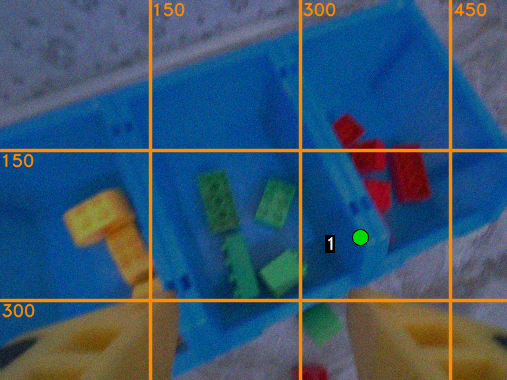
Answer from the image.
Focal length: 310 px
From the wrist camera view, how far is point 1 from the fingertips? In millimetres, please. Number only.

172

